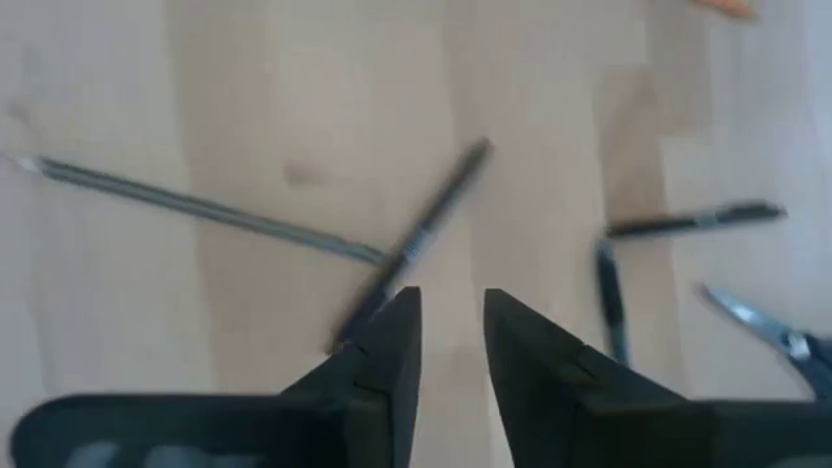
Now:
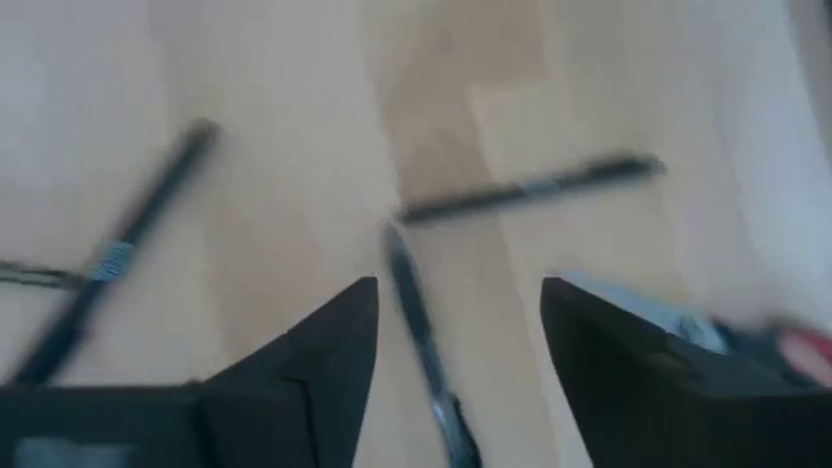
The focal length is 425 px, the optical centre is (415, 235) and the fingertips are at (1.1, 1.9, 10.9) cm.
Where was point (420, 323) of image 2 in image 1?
[614, 315]
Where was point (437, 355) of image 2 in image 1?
[623, 338]
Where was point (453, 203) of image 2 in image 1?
[642, 225]
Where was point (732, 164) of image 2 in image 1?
out of view
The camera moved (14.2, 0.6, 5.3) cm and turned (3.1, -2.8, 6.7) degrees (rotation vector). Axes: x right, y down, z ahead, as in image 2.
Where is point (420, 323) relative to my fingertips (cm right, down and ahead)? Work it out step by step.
Match in image 1: (614, 315)
Lens distortion: small
With the camera's turn undone = (614, 315) rotated by (-3.1, 2.8, -6.7) degrees = (652, 315)
Parallax in x = 652 - 420 = 232 px
Pixels from centre = 652 - 415 = 237 px
Depth = (focal length * move right - pixels from centre * move ahead) / parallax = (425 * 14.2 - 237 * 5.3) / 232 = (6035 - 1256.1) / 232 = 4778.9 / 232 = 20.6 cm
Right of the camera = (x - centre x) * depth / focal length = (420 - 415) * 20.6 / 425 = 0.2 cm
Down from the camera = (y - centre y) * depth / focal length = (323 - 235) * 20.6 / 425 = 4.3 cm
From the fingertips = (right, down, depth) - fingertips = (0.2, 4.3, 20.6) - (1.1, 1.9, 10.9) = (-0.9, 2.4, 9.7) cm
Is that point where the fingertips would close? no
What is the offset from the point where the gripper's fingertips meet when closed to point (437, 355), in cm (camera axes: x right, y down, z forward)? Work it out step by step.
Match in image 1: (623, 338)
Lens distortion: small
With the camera's turn undone = (623, 338) rotated by (-3.1, 2.8, -6.7) degrees = (665, 338)
Parallax in x = 665 - 437 = 228 px
Pixels from centre = 665 - 415 = 250 px
Depth = (focal length * move right - pixels from centre * move ahead) / parallax = (425 * 14.2 - 250 * 5.3) / 228 = (6035 - 1325) / 228 = 4710 / 228 = 20.7 cm
Right of the camera = (x - centre x) * depth / focal length = (437 - 415) * 20.7 / 425 = 1.1 cm
Down from the camera = (y - centre y) * depth / focal length = (355 - 235) * 20.7 / 425 = 5.8 cm
From the fingertips = (right, down, depth) - fingertips = (1.1, 5.8, 20.7) - (1.1, 1.9, 10.9) = (0.0, 3.9, 9.8) cm
Is that point where the fingertips would close? no
